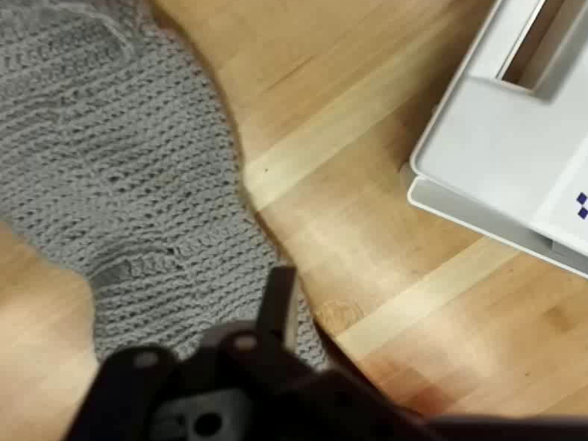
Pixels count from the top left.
- In terms of distance from the camera, does the point at (228, 289) exceed the point at (286, 324)? (yes/no)
- Yes.
- Measure the point at (521, 77) to the point at (228, 289), straight line.
- ~215 millimetres.
- Can you estimate how far the point at (286, 324) is from the point at (188, 111)?
- ~216 millimetres.
- What is the Euclidean distance between the point at (151, 216) and the point at (77, 318)?
- ~96 millimetres.
